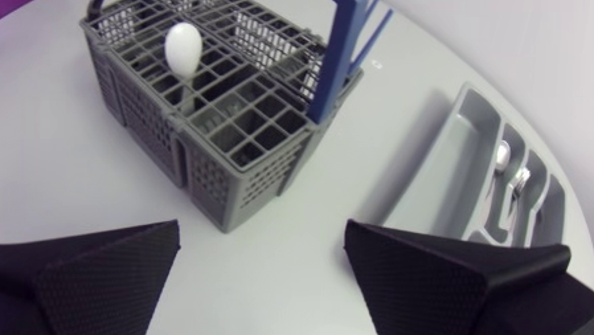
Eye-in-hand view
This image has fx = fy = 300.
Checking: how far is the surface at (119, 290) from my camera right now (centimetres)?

6.2 cm

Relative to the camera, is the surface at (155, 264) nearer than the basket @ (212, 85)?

yes

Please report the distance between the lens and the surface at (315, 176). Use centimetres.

31.9 cm

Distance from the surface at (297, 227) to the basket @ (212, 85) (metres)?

0.156 m

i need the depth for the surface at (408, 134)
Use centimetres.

39.4 cm

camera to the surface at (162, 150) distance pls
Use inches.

9.4 in

